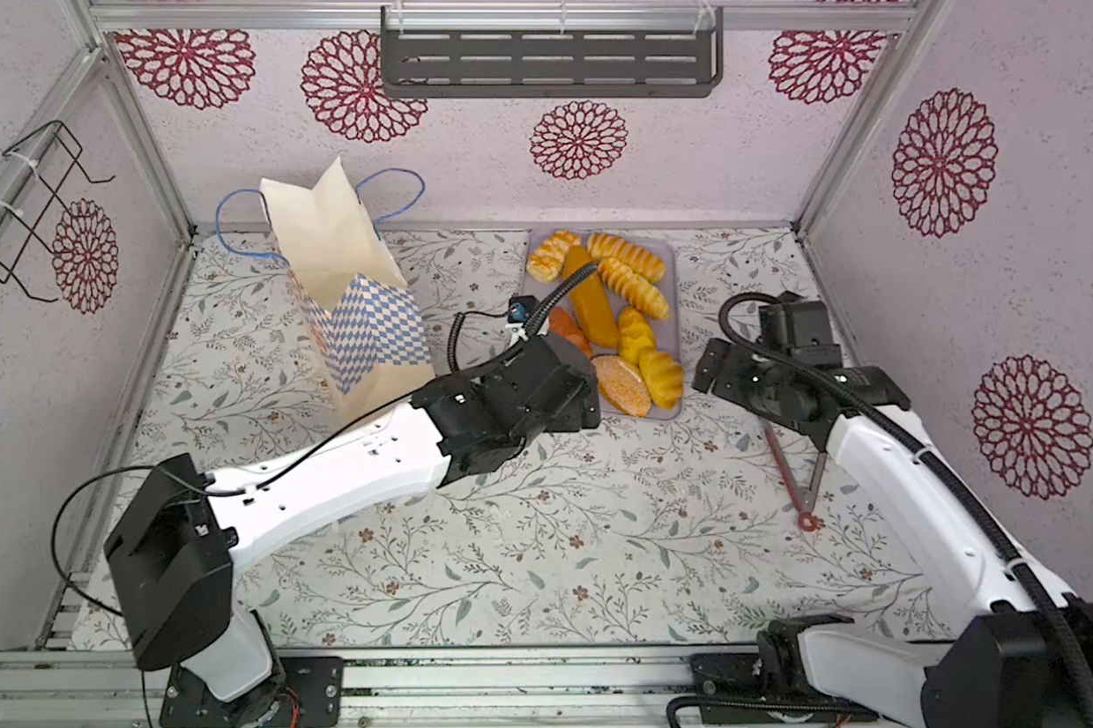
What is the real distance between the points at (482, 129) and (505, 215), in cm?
20.2
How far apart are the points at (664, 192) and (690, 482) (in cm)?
56.5
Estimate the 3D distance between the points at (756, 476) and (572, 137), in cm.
61.6
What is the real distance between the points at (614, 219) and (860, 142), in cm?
43.0
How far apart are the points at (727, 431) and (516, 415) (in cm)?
53.2
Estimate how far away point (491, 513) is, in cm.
89.3
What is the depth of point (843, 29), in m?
0.995
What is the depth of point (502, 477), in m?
0.925
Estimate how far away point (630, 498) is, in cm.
91.1
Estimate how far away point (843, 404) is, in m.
0.557
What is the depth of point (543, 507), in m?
0.901
